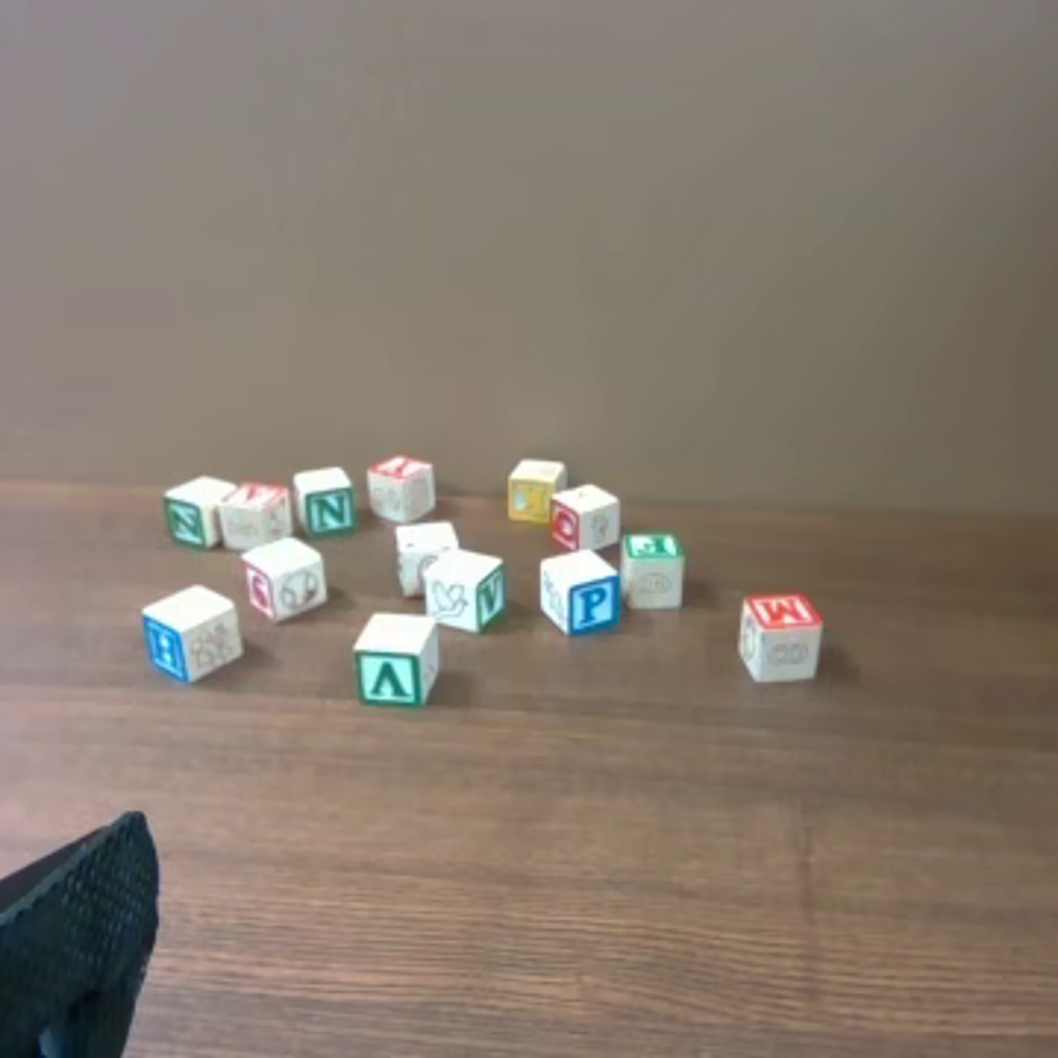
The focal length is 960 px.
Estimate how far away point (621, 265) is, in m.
0.57
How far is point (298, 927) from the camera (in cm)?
31.4
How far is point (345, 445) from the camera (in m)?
0.63
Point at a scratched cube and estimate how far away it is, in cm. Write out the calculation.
Position in the image: (192, 627)
Endpoints: (149, 655), (233, 613)
Apparent span = sqrt((233 - 149)^2 + (655 - 613)^2) = 94 px
True span: about 4.3 cm
Depth = focal length * true span / apparent span = 960 * 4.3 / 94 = 43.9 cm
